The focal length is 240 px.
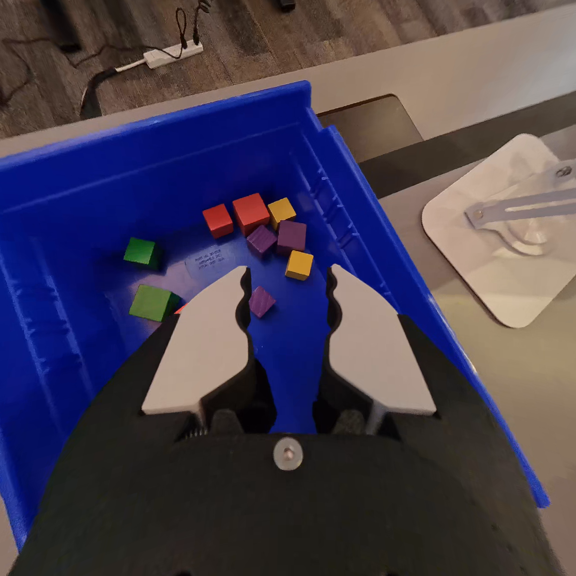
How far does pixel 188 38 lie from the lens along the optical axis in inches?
44.92

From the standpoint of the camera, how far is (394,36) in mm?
1343

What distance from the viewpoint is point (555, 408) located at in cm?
24.7

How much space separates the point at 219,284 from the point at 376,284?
0.112m

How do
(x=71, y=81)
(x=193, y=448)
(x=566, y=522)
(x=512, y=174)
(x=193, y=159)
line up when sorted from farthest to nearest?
(x=71, y=81) > (x=512, y=174) > (x=566, y=522) > (x=193, y=159) > (x=193, y=448)

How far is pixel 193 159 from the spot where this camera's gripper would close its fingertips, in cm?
10.5

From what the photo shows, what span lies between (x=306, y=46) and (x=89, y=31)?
0.992 m

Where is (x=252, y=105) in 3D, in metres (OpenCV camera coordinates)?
(-0.022, -0.115, 0.152)

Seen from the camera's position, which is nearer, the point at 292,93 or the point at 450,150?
the point at 292,93

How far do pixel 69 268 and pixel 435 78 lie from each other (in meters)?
0.460

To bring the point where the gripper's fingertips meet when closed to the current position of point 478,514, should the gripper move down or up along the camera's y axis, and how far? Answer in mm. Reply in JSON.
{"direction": "down", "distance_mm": 49}

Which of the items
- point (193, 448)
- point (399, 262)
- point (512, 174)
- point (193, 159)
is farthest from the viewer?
point (512, 174)

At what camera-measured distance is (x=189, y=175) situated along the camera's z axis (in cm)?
17.7

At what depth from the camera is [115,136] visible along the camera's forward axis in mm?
132

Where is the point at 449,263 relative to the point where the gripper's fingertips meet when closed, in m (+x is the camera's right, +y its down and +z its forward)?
(0.175, -0.016, 0.121)

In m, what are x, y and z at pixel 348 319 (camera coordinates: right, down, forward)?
(0.022, 0.012, 0.088)

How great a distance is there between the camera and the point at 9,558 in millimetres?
167

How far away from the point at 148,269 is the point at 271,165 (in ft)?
0.466

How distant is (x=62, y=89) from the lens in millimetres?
999

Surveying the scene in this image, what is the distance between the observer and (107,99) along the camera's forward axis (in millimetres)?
1022

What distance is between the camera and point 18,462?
10.2 cm

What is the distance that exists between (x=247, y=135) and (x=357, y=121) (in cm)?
18.3

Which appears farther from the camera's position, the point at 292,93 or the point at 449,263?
the point at 449,263

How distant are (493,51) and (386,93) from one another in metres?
0.198

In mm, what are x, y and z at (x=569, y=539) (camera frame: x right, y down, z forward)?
(260, 232, 223)

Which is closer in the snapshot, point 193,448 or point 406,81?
point 193,448

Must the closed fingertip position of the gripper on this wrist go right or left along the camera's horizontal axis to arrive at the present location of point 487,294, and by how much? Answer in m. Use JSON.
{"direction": "right", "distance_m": 0.213}
